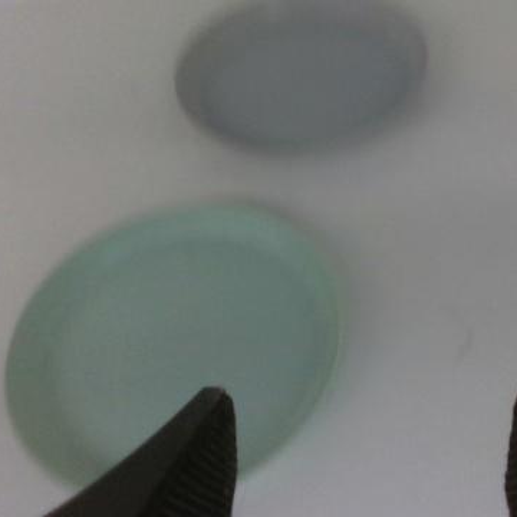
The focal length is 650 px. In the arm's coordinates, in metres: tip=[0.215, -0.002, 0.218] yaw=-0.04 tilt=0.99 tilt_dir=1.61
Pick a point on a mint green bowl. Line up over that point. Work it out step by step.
Mint green bowl: at (188, 303)
Where the gripper would land: below the image
Gap right in the image ≈ -0.121 m
Gap up in the image ≈ 0.163 m
Image right, in the arm's axes = (cos(yaw), sin(yaw)) = (cos(-0.04), sin(-0.04)) = (0.999, -0.040)
Image up, in the arm's axes = (-sin(yaw), cos(yaw)) = (0.040, 0.999)
Move = gap right × image right + gap up × image up = -0.121 × (0.999, -0.040) + 0.163 × (0.040, 0.999) = (-0.114, 0.168) m
New position = tip + move = (0.215, -0.002) + (-0.114, 0.168) = (0.101, 0.166) m
Length of the move = √((-0.114)² + 0.168²) = 0.203 m
Lined up to begin with (within 0.02 m)? 0.203 ≥ 0.02, so no
